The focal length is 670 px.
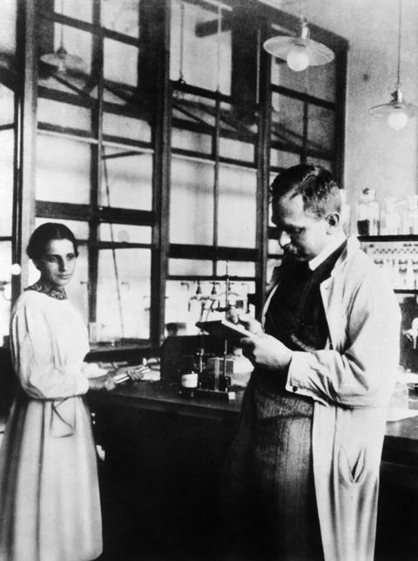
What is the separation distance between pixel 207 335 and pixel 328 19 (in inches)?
176

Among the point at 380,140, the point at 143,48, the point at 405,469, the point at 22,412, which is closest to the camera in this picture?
the point at 405,469

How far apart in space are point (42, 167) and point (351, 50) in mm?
3688

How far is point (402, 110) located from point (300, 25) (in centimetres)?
136

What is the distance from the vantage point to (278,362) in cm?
186

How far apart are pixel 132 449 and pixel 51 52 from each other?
275 centimetres

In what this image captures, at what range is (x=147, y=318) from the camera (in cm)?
517

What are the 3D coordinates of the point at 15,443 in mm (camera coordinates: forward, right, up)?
(2621, -759, -640)

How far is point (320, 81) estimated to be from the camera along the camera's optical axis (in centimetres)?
659

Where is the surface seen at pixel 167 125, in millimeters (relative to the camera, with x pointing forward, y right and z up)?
(5133, -317, 1186)

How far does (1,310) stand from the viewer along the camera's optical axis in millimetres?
4195

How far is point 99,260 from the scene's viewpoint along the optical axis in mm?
4855

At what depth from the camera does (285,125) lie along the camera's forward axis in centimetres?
624

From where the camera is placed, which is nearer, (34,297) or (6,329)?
(34,297)

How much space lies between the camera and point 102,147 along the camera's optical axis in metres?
4.75

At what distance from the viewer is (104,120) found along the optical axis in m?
4.81

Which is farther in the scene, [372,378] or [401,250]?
[401,250]

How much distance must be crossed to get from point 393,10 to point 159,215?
10.2 feet

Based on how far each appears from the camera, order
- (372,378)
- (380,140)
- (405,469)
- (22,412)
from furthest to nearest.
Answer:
(380,140) → (22,412) → (405,469) → (372,378)

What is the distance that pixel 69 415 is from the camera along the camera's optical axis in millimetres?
2613

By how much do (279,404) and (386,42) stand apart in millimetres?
5321

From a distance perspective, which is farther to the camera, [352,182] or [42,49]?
[352,182]

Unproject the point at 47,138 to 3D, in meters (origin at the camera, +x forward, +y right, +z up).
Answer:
(4.46, -1.08, 0.95)
